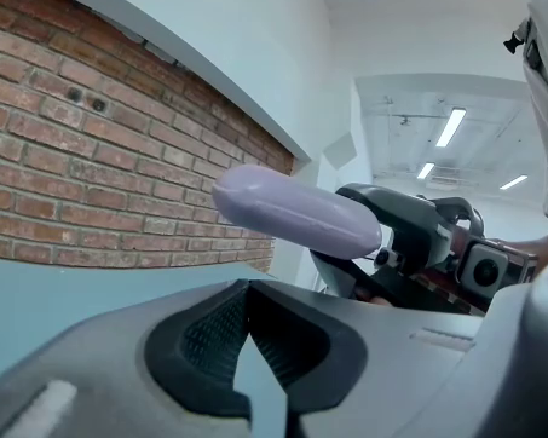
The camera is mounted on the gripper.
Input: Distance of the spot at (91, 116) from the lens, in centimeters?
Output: approximately 26.5cm
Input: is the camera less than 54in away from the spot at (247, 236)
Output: yes
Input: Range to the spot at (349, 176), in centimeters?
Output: approximately 221.0cm
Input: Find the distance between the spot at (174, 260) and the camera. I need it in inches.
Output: approximately 23.5in
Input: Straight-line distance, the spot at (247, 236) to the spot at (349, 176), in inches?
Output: approximately 70.1in
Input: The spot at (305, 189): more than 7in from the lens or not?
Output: no
